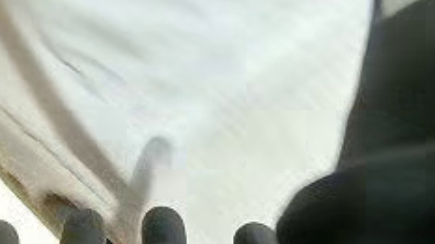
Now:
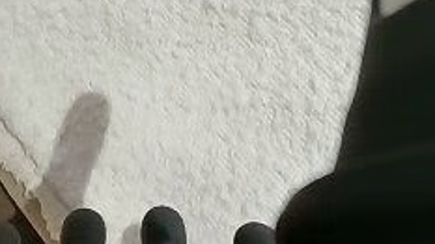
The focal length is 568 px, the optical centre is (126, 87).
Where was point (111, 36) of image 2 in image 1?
[149, 136]
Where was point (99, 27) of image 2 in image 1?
[141, 132]
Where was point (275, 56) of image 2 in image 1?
[252, 135]
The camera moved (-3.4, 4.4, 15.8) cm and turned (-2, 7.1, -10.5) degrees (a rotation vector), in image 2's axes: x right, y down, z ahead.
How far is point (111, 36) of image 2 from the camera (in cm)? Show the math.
In image 1: (149, 136)
Lens distortion: small
Without the rotation = (149, 136) rotated by (2, -7.1, 10.5) degrees = (71, 113)
Disparity in y = 113 - 36 = 77 px
Pixels from centre = 113 - 87 = 26 px
Depth = (focal length × move down - pixels from centre × move ahead) / disparity = (568 × 4.4 - 26 × 15.8) / 77 = (2499.2 - 410.8) / 77 = 2088.4 / 77 = 27.1 cm
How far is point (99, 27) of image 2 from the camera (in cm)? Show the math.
In image 1: (141, 132)
Lens distortion: small
Without the rotation = (141, 132) rotated by (2, -7.1, 10.5) degrees = (64, 108)
Disparity in y = 108 - 27 = 81 px
Pixels from centre = 108 - 87 = 21 px
Depth = (focal length × move down - pixels from centre × move ahead) / disparity = (568 × 4.4 - 21 × 15.8) / 81 = (2499.2 - 331.8) / 81 = 2167.4 / 81 = 26.8 cm
